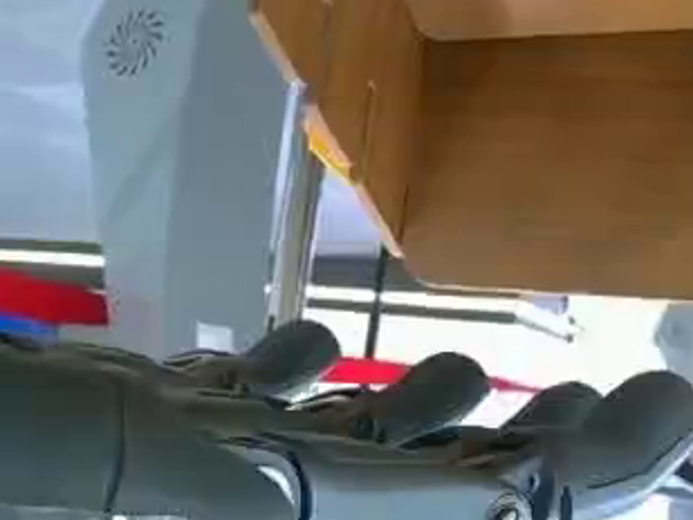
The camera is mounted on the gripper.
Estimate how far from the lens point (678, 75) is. 8.2 inches
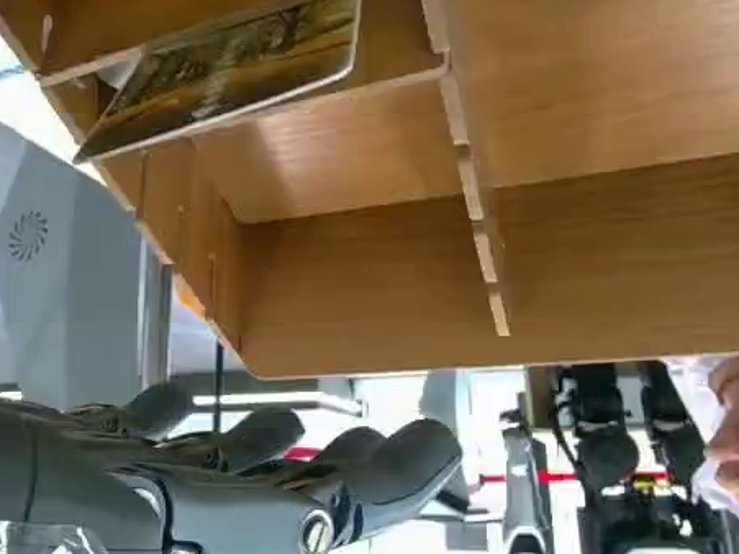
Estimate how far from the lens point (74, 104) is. 7.1 inches
